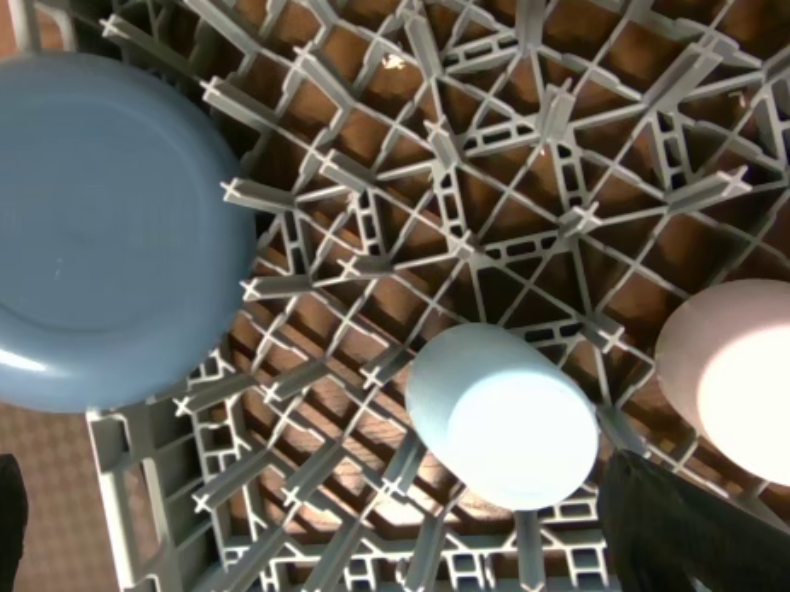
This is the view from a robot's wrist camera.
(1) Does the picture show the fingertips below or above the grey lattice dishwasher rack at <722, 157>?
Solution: Below.
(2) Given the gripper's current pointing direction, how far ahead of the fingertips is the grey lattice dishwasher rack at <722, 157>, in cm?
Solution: 21.1
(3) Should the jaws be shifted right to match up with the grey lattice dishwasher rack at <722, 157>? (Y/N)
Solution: Y.
